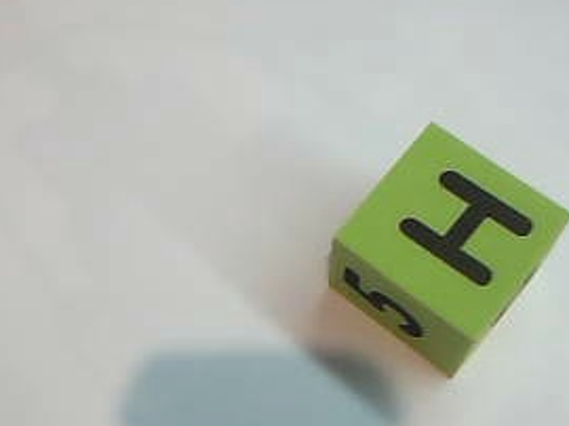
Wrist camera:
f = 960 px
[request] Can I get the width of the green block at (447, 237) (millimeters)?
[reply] 51 mm
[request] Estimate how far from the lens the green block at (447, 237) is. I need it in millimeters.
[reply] 289 mm
